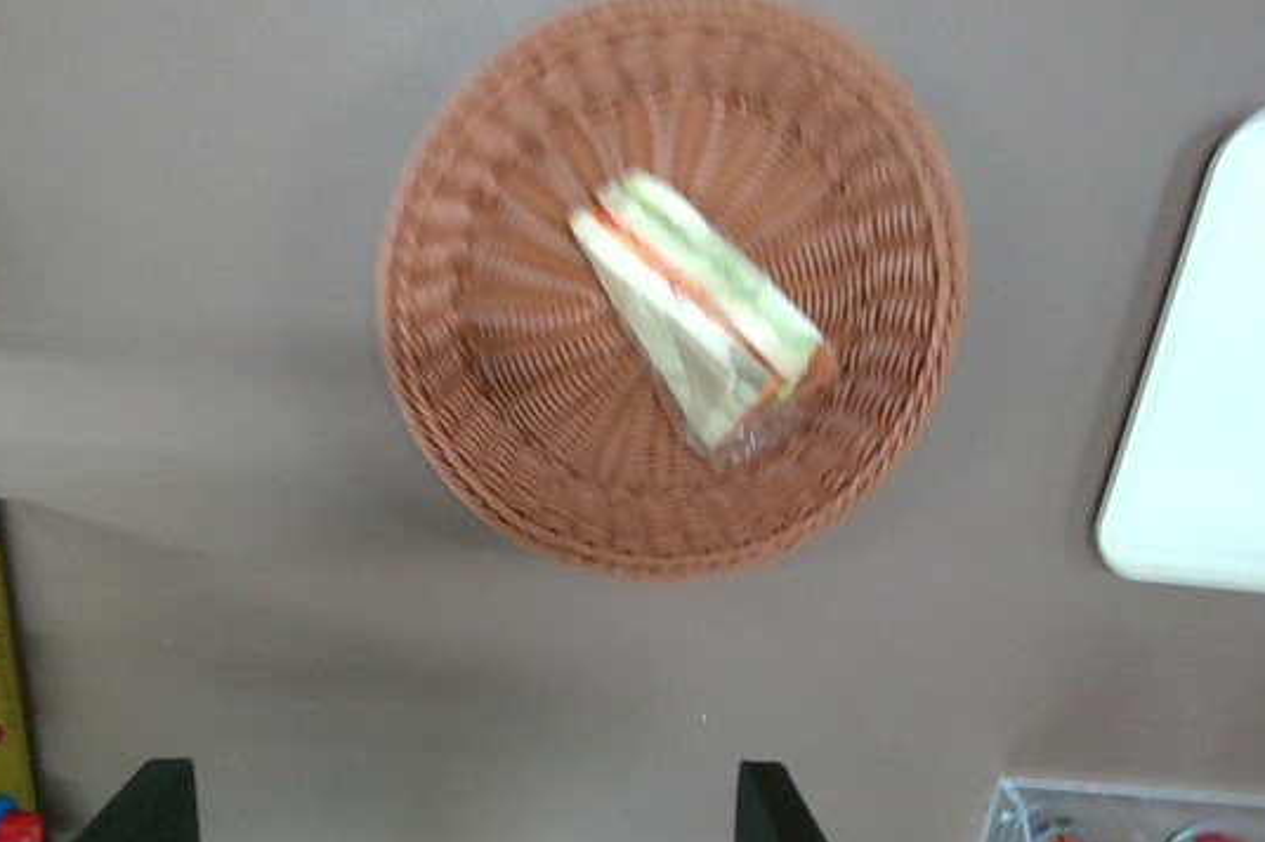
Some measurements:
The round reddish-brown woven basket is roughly 11 inches across.
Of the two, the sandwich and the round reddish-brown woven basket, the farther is the round reddish-brown woven basket.
